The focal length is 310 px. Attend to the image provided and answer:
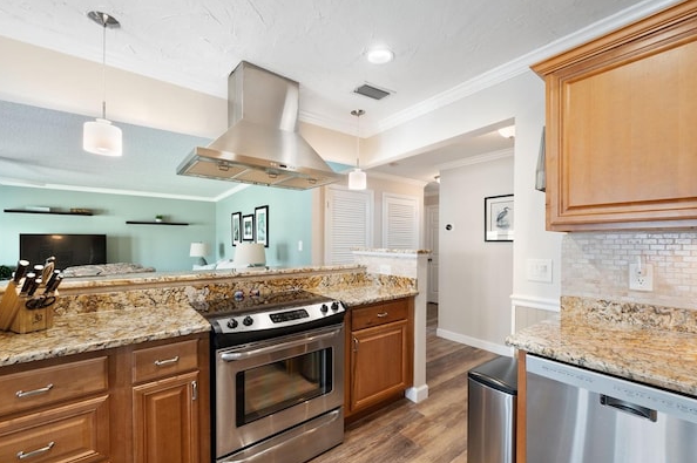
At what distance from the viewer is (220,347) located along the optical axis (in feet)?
4.95

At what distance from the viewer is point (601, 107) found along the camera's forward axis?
1279 mm

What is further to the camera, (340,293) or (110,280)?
(340,293)

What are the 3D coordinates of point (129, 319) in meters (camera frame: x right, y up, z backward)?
(-1.10, -0.45, -1.58)

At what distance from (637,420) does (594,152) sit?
3.35 ft

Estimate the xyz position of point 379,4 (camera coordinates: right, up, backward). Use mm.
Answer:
(158, 1120, -1528)

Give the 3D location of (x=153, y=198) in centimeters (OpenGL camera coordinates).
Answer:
(-451, 75, -730)

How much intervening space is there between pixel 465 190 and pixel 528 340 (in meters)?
3.01

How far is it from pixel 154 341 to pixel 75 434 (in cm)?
41

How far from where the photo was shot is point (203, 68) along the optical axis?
2.15 meters

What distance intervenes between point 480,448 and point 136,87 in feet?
9.53

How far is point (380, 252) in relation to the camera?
2720 mm

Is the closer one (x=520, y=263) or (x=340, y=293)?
(x=520, y=263)

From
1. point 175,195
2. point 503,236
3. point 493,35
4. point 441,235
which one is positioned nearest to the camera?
point 493,35

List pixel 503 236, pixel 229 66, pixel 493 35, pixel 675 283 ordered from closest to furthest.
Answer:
pixel 675 283 → pixel 493 35 → pixel 229 66 → pixel 503 236

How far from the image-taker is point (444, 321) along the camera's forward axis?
4169mm

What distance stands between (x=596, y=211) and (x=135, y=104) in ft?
8.86

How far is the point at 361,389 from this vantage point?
84.2 inches

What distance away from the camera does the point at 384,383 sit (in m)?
2.27

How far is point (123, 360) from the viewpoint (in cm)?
133

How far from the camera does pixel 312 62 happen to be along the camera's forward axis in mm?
2076

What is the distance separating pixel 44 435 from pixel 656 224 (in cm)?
251
